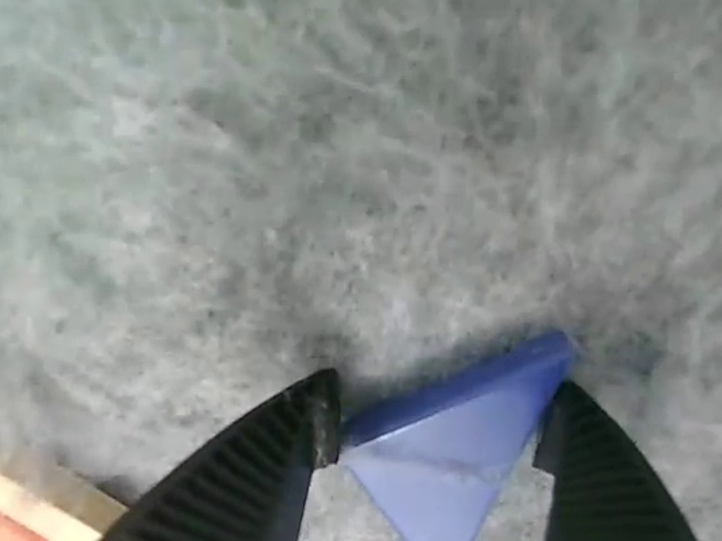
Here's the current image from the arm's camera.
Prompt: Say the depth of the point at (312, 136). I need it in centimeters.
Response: 9.1 cm

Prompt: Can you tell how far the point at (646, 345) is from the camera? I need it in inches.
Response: 4.2 in

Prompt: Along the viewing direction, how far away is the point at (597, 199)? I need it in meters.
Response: 0.094 m

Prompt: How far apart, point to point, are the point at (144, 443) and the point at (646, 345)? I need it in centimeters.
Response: 9.5 cm

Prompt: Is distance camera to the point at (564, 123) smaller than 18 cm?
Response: yes

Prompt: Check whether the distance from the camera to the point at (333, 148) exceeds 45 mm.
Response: yes

